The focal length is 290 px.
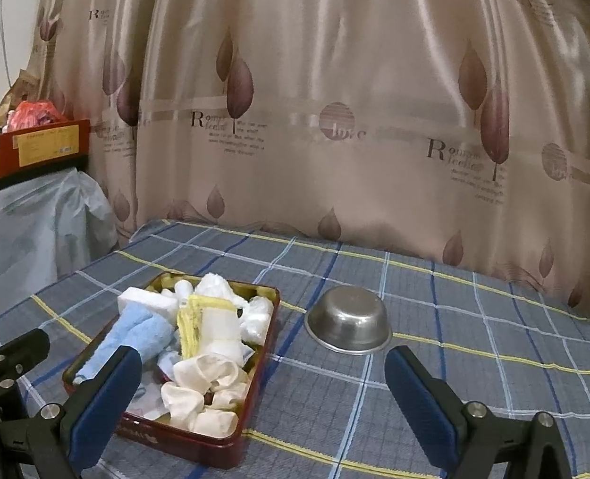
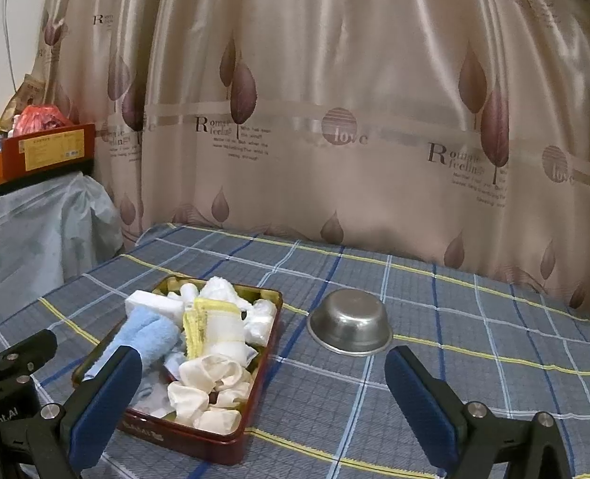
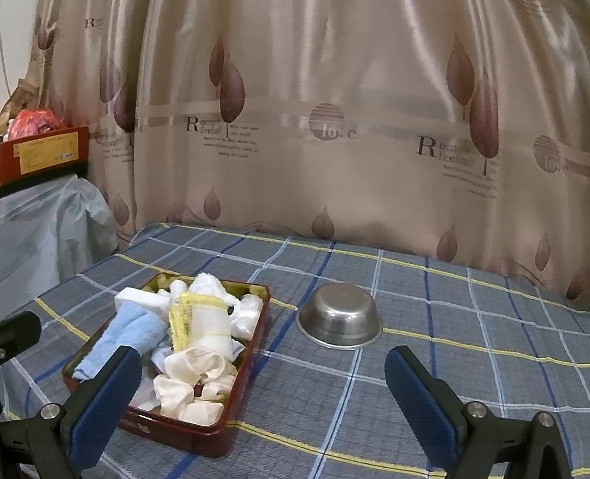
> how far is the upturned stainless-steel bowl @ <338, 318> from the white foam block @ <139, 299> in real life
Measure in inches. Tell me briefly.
Just about 9.6 inches.
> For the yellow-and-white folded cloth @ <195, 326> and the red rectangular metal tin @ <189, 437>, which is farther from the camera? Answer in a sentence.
The yellow-and-white folded cloth is the more distant one.
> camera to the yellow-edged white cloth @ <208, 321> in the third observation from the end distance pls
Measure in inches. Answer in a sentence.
The camera is 10.2 inches from the yellow-edged white cloth @ <208, 321> in the third observation from the end.
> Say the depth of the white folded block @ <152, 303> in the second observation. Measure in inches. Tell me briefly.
11.5 inches from the camera.
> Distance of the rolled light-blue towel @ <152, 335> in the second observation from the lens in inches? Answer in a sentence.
Its depth is about 9.8 inches.
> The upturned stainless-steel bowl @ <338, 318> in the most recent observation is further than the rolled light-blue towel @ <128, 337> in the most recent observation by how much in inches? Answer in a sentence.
My estimate is 4.7 inches.
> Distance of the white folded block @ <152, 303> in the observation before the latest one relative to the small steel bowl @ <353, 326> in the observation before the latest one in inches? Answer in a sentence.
It comes to 9.7 inches.
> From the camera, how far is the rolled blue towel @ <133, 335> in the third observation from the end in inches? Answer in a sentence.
It's 9.2 inches away.
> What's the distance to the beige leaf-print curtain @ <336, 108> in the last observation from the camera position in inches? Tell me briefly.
Estimated at 21.2 inches.
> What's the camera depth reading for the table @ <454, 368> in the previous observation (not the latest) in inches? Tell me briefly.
12.6 inches, roughly.
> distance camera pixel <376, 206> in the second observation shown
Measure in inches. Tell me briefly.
About 23.1 inches.
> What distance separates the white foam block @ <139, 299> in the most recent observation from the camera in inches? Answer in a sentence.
It's roughly 11.5 inches from the lens.
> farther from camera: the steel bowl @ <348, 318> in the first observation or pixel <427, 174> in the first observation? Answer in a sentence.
It's pixel <427, 174> in the first observation.
